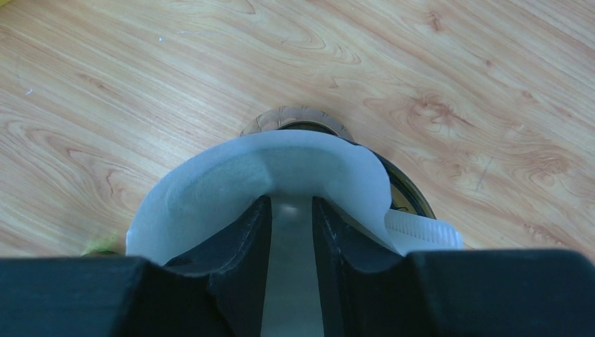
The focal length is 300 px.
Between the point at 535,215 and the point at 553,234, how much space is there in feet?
0.090

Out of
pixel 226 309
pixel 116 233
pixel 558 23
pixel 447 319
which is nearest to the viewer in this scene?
pixel 447 319

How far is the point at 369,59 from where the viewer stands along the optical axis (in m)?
0.247

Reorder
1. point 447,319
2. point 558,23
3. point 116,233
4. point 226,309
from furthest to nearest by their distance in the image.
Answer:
point 116,233
point 558,23
point 226,309
point 447,319

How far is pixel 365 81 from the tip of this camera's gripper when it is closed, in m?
0.151

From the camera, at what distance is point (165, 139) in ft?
0.870

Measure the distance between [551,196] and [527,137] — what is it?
0.207 ft

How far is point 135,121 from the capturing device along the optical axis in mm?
262

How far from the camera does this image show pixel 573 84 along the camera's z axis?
0.250 m

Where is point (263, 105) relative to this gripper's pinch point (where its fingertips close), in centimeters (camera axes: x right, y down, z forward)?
(-2.1, -7.0, 10.8)

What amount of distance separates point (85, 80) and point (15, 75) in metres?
0.059

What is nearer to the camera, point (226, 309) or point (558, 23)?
point (226, 309)

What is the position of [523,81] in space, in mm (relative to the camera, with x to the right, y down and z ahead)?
(192, -71, 250)

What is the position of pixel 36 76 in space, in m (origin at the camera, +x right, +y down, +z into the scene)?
(-0.219, -0.076, 0.254)

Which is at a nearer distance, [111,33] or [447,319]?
[447,319]

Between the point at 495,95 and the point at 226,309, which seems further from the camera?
the point at 495,95

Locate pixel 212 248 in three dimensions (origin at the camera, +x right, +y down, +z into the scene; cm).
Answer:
(-2.3, 2.3, 8.2)

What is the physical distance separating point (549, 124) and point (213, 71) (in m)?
0.291

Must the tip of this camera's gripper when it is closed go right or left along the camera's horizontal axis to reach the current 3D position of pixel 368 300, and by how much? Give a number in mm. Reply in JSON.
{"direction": "right", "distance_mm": 18}

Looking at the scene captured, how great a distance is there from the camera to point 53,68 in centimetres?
25.2

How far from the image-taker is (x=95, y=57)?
24.9 centimetres

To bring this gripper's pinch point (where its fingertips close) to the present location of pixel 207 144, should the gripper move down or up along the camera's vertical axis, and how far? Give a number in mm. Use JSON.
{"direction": "up", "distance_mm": 38}

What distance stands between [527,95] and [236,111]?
9.78 inches

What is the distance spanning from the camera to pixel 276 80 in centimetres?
25.2

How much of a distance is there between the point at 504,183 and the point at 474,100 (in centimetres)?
8.2

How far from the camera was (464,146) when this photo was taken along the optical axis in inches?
10.38

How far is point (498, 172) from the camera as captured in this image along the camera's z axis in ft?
0.882
